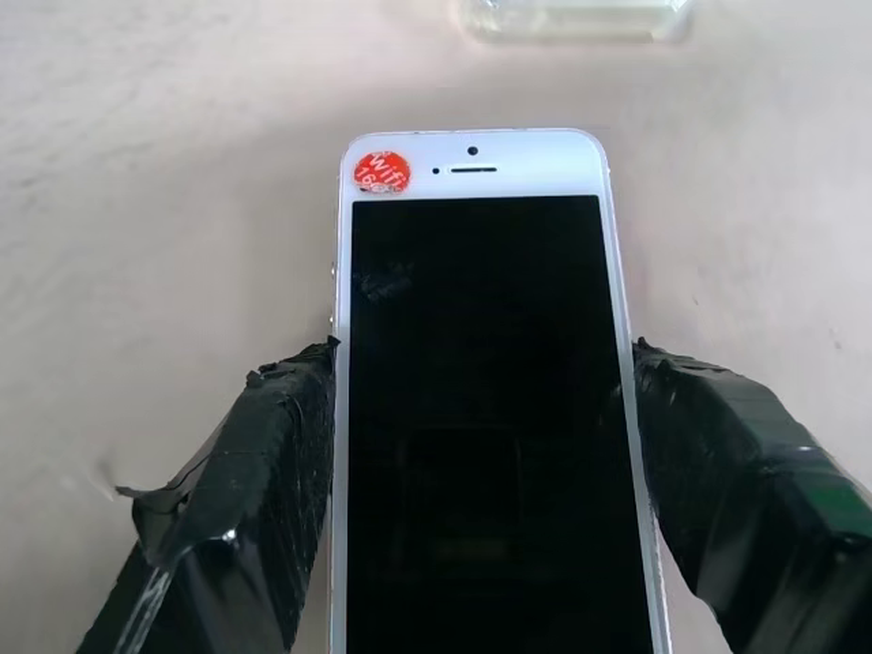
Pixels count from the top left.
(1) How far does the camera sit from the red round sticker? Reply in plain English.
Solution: The depth is 111 millimetres.
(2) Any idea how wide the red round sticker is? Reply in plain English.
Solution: The red round sticker: about 11 millimetres.
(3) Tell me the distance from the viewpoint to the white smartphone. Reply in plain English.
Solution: 90 millimetres from the camera.
